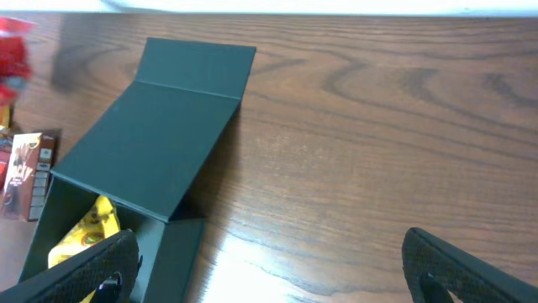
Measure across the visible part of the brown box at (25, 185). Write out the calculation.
Physical span ≈ 14.3 cm
Endpoints: (19, 218), (36, 133)
Apparent span = √((36 − 19)² + (218 − 133)²) = 87 px
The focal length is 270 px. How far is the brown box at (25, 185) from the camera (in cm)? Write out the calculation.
Depth = focal length × physical span ÷ apparent span = 270 × 14.3 ÷ 87 = 44.4 cm
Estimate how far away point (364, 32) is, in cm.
33.5
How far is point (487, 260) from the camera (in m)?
0.258
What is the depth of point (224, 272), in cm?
34.2
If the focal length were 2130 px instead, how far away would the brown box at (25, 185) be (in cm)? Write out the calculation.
Depth = focal length × physical span ÷ apparent span = 2130 × 14.3 ÷ 87 = 350.1 cm
